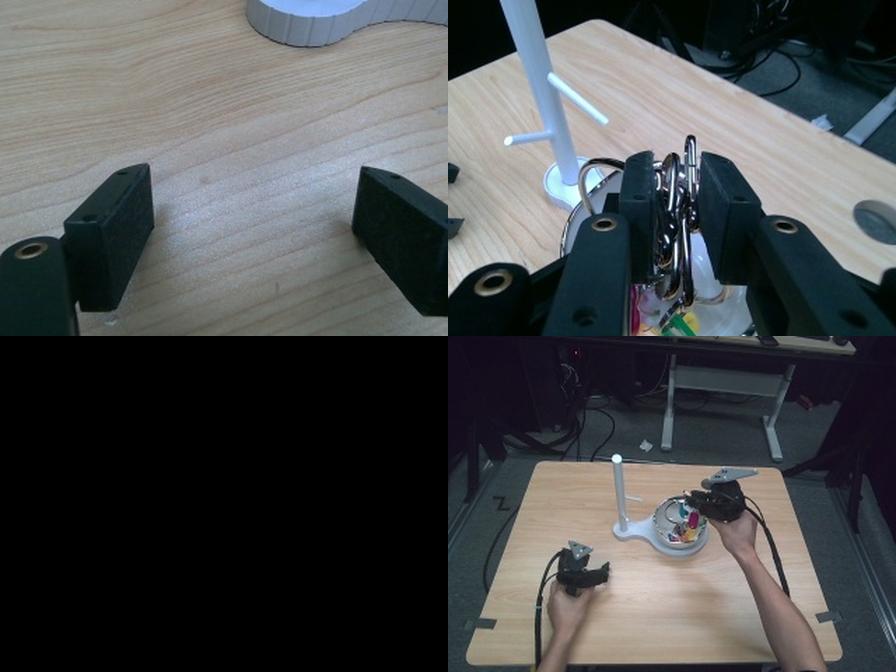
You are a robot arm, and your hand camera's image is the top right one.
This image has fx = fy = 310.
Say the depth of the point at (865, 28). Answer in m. Around 1.768 m.
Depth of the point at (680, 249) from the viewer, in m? 0.094 m or so.
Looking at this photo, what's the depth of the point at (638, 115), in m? I'd estimate 0.395 m.
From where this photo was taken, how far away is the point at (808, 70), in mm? The depth is 1621 mm.
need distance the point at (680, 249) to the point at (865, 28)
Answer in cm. Around 214.9 cm, point to point.
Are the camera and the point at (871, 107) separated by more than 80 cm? yes
